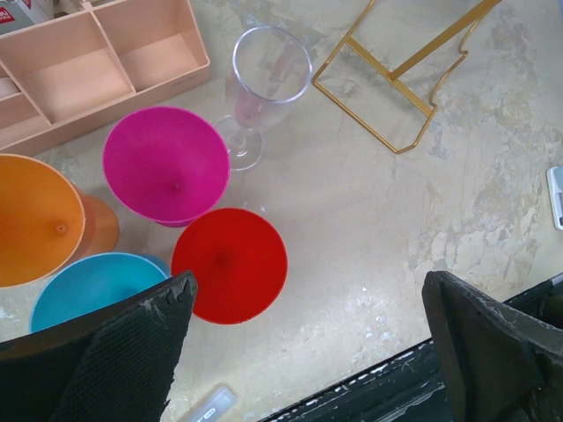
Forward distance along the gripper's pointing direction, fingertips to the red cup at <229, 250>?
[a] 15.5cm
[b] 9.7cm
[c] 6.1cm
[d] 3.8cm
b
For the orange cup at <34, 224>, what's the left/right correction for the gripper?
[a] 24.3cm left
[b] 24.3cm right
a
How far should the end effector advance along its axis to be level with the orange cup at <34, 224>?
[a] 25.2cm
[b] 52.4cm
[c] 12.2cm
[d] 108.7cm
c
